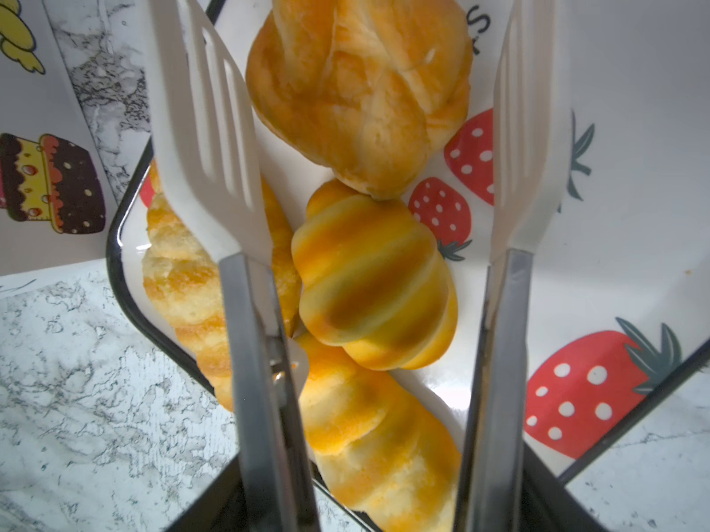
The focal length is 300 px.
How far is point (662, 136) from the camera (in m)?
0.128
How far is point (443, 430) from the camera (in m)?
0.157
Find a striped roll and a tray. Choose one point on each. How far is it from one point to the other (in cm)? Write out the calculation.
Striped roll: pixel (372, 276), depth ~ 11.2 cm
Tray: pixel (667, 184), depth ~ 13.1 cm
Gap across the image ~ 13.4 cm
Depth gap = 13.1 - 11.2 = 1.9 cm
Straight-line distance = sqrt(gap across the image**2 + depth gap**2) = sqrt(13.4**2 + 1.9**2) = 13.5 cm
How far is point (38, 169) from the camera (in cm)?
15.0
